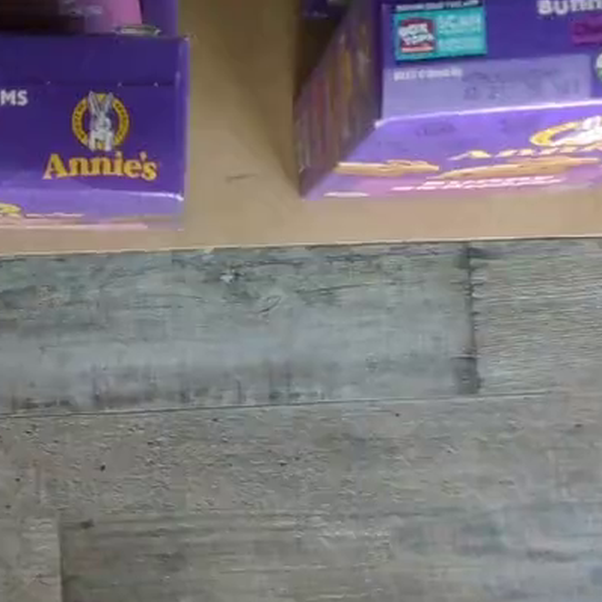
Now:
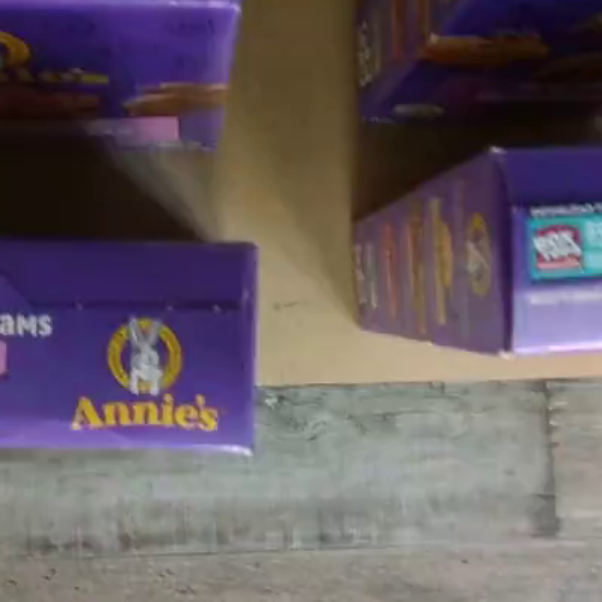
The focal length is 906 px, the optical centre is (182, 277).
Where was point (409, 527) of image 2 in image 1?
[349, 386]
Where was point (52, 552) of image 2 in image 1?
[33, 410]
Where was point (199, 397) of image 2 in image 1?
[143, 153]
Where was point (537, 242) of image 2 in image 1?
[401, 31]
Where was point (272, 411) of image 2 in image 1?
[229, 285]
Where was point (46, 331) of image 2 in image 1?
[23, 101]
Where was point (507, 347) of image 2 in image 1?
[380, 117]
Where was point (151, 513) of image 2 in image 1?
[122, 376]
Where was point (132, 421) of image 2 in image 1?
[90, 172]
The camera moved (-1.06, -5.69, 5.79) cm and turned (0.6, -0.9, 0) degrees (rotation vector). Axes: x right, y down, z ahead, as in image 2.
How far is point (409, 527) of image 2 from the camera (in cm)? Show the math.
Same point in image 1: (349, 386)
Lens distortion: small
Without the rotation = (349, 386) rotated by (-0.6, 0.9, 0) degrees = (364, 396)
Parallax in y = 396 - 527 = -131 px
Pixels from centre = 396 - 277 = 119 px
Depth = (focal length * move down - pixels from centre * move ahead) / parallax = (906 * (-5.69) - 119 * 5.79) / (-131) = (-5155.14 - 689.01) / (-131) = -5844.15 / (-131) = 44.6 cm
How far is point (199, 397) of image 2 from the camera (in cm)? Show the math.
Same point in image 1: (143, 153)
Lens distortion: small
Without the rotation = (143, 153) rotated by (-0.6, 0.9, 0) degrees = (157, 163)
Parallax in y = 163 - 397 = -234 px
Pixels from centre = 163 - 277 = -114 px
Depth = (focal length * move down - pixels from centre * move ahead) / parallax = (906 * (-5.69) - (-114) * 5.79) / (-234) = (-5155.14 - (-660.06)) / (-234) = -4495.08 / (-234) = 19.2 cm
